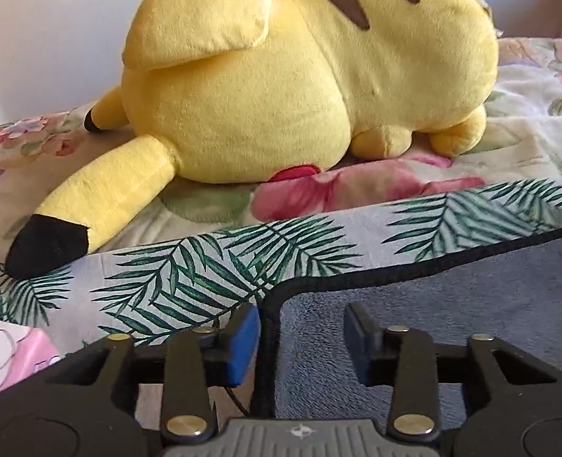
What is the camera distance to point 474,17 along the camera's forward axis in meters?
0.295

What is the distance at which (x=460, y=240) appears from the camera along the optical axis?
0.238 meters

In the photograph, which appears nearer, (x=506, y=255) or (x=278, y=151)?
(x=506, y=255)

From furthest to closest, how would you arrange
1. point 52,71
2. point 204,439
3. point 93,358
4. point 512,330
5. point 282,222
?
1. point 52,71
2. point 282,222
3. point 512,330
4. point 93,358
5. point 204,439

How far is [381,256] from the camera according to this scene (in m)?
0.237

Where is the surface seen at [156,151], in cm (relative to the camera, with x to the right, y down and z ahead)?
(-10.2, -6.3, 30.1)

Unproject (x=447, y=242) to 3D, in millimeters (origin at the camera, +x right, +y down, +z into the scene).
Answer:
(110, 10, 238)

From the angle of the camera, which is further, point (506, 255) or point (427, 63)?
point (427, 63)

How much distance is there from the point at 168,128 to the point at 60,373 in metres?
0.255

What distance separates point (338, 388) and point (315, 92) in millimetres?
238

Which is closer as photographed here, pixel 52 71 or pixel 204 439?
pixel 204 439

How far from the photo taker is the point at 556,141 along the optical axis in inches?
14.09

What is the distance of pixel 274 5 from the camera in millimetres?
294

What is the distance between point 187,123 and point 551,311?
28.9 centimetres

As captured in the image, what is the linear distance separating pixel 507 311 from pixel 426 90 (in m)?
0.226

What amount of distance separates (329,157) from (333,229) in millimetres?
107

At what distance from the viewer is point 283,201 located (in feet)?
1.065

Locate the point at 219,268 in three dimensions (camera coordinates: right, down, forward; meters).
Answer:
(-0.040, 0.026, 0.246)

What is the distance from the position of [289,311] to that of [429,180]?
0.658 ft

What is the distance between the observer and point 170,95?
0.948 ft

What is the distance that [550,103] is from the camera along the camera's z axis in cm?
43.9

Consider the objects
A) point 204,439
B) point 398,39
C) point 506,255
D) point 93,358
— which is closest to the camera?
point 204,439

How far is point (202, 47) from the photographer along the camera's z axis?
0.258 metres
